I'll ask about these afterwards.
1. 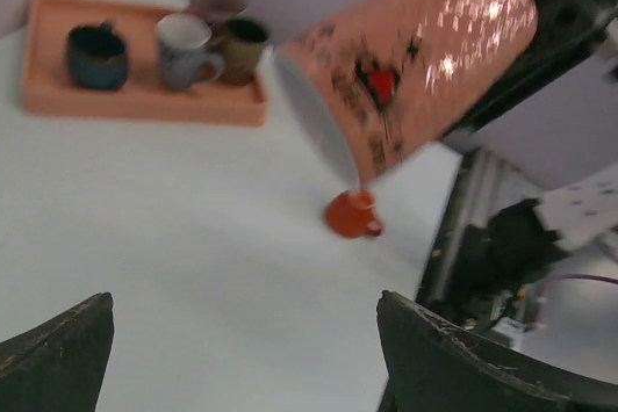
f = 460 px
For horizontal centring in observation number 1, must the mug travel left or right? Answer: right
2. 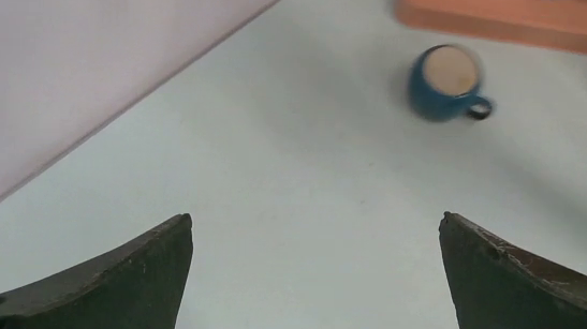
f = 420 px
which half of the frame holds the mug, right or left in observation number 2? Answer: right
